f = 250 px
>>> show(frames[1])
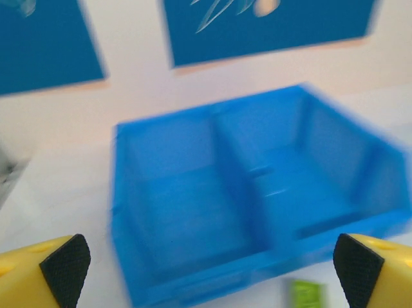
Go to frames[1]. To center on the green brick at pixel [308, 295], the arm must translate right.
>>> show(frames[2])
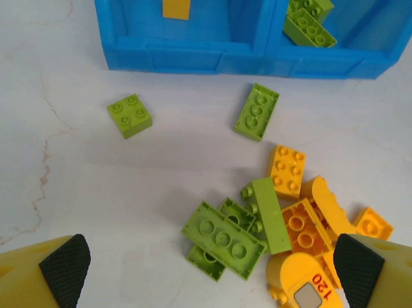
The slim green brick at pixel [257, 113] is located 211 millimeters from the end effector's fingertips.
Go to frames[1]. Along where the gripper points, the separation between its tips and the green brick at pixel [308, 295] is 98 millimeters.
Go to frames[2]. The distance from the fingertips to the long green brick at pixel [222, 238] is 117 millimeters.
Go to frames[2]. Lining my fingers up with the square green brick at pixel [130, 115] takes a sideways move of 76 millimeters to the left.
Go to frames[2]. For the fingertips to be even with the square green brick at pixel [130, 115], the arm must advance 167 millimeters.
